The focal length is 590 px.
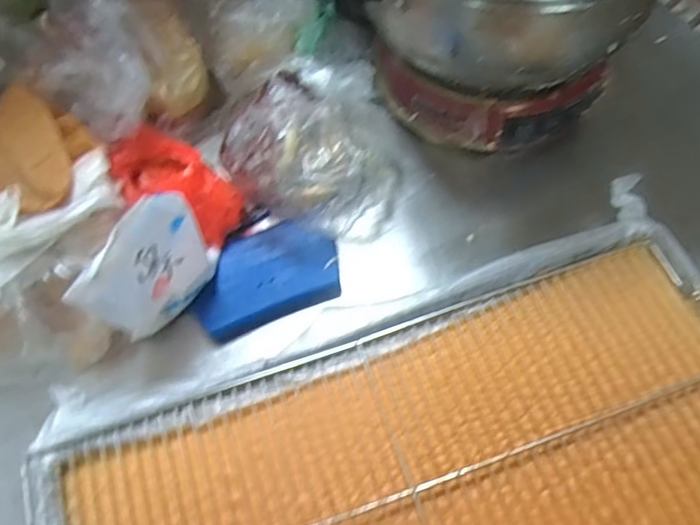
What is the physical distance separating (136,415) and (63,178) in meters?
0.216

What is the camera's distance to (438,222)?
23.63 inches

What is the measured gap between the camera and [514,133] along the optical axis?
0.594m

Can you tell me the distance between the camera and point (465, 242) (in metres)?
0.596

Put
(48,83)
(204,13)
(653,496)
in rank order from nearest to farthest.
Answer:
(653,496)
(48,83)
(204,13)

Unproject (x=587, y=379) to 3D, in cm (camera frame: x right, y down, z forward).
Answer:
(20.1, 9.9, 49.8)

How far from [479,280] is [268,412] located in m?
0.218

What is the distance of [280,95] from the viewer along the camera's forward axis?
559 mm

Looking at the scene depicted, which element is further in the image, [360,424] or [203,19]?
[203,19]

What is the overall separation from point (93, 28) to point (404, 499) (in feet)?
1.577

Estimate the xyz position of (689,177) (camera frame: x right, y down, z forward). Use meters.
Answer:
(0.353, -0.088, 0.609)

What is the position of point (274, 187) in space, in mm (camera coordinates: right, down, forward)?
(-70, -70, 547)

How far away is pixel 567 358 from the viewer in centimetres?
50.7

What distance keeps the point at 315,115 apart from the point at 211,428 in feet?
0.996

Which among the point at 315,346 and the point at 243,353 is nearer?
the point at 315,346

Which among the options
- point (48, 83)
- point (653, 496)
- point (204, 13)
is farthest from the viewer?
point (204, 13)

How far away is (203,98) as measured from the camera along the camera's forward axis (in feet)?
2.078

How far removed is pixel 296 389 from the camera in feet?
1.648

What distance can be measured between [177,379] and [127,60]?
0.292 m

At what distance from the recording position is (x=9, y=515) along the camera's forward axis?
49.4cm

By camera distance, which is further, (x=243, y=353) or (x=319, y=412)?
(x=243, y=353)

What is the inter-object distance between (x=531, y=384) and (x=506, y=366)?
25 millimetres

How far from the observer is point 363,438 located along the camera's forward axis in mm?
492
